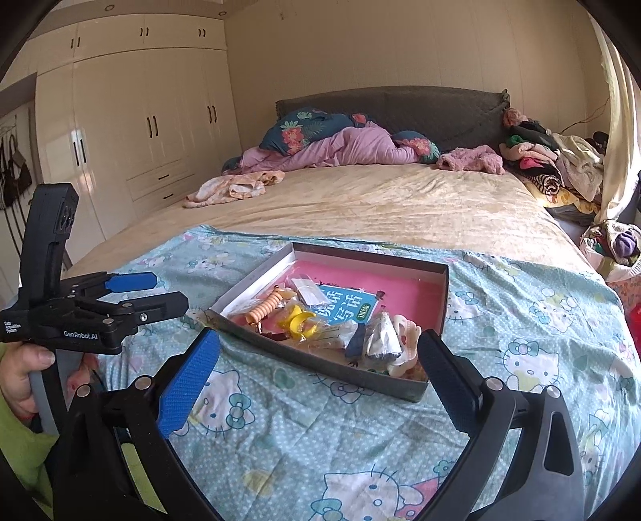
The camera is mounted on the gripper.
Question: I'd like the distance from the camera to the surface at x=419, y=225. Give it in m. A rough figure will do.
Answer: The surface at x=419, y=225 sits about 0.59 m away.

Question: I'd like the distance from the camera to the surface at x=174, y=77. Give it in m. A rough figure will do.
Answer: I'd estimate 1.64 m.

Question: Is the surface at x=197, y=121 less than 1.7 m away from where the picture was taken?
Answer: Nope.

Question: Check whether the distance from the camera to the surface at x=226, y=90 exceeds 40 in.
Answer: Yep.

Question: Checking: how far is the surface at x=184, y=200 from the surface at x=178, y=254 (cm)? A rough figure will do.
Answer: Straight line: 83 cm.

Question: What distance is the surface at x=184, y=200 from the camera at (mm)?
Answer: 1247 mm, roughly.

